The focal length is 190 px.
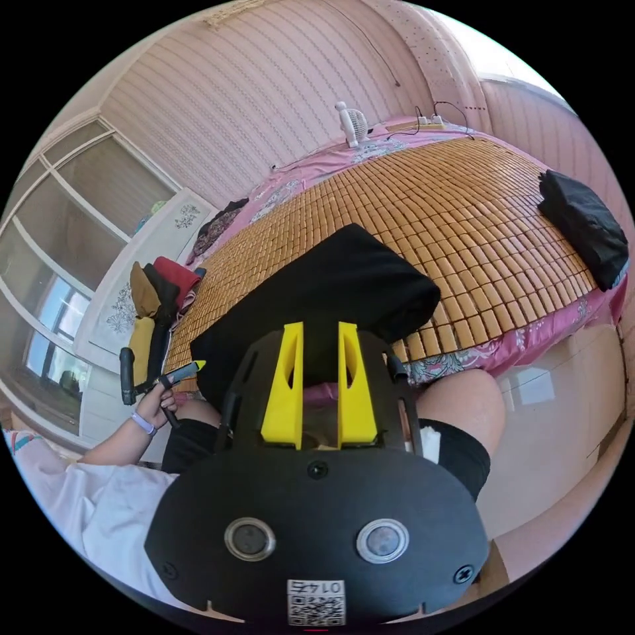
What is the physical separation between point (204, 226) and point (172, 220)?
0.37 meters

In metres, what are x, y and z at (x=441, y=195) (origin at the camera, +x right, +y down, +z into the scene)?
(0.306, -0.318, 0.339)

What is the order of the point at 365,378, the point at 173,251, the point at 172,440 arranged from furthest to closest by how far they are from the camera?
the point at 173,251, the point at 172,440, the point at 365,378

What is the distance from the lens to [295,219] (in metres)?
0.62

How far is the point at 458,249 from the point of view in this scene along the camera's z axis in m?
0.27

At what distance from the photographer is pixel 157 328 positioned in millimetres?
678

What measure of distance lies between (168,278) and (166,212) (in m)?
1.11

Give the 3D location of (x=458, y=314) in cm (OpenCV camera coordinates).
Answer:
(20.4, -1.2, 22.6)

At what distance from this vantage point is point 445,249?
277 mm

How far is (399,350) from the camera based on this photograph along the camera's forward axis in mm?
255

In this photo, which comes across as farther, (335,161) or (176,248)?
(176,248)

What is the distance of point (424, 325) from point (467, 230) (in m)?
0.23

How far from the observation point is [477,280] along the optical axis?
22.7 centimetres

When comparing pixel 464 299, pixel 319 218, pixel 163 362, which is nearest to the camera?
pixel 464 299

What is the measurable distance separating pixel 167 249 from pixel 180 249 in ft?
0.40

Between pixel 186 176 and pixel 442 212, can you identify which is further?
pixel 186 176

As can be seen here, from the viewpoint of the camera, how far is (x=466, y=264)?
247 mm

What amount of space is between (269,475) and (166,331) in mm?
1007

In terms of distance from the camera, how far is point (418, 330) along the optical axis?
250mm

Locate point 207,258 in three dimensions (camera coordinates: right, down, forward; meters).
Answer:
(-0.721, -0.418, 1.037)

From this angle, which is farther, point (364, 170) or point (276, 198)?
point (276, 198)

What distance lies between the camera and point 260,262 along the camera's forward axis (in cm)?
59.9

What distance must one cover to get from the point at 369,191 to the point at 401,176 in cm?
12.4
